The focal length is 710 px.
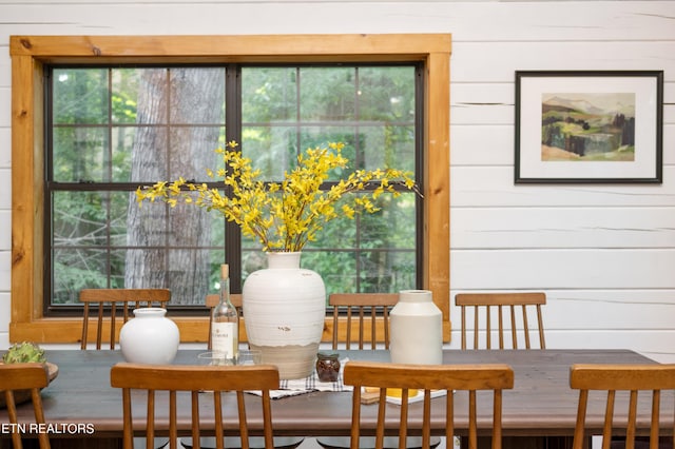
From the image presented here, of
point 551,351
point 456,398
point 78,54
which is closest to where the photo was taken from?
point 456,398

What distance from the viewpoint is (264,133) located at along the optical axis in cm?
341

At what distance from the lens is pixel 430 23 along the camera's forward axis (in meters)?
3.27

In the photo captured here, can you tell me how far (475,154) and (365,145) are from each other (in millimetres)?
528

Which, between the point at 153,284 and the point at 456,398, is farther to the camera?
the point at 153,284

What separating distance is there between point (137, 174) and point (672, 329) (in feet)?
8.64

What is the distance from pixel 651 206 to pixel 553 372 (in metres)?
1.53

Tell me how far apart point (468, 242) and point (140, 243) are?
1.57 m

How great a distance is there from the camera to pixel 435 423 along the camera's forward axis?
60.3 inches

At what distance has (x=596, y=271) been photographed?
3283 millimetres

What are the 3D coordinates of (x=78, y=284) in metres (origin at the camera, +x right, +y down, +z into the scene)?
(-1.25, 0.29, 3.41)

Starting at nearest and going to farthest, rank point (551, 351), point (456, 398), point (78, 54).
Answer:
point (456, 398)
point (551, 351)
point (78, 54)

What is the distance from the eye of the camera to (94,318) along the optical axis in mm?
3301

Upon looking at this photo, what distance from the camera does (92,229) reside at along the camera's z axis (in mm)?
3408

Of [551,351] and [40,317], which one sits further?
[40,317]

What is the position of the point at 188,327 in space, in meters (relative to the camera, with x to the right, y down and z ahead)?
(-0.68, 0.47, 3.24)

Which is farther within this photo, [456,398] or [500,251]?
[500,251]

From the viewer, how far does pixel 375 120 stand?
11.2ft

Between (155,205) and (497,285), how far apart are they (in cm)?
167

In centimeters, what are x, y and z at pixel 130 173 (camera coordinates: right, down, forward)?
(-100, -25, 340)

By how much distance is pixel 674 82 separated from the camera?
10.7ft

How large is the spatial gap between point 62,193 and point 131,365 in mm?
2336

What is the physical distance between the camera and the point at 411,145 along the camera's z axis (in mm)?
3420
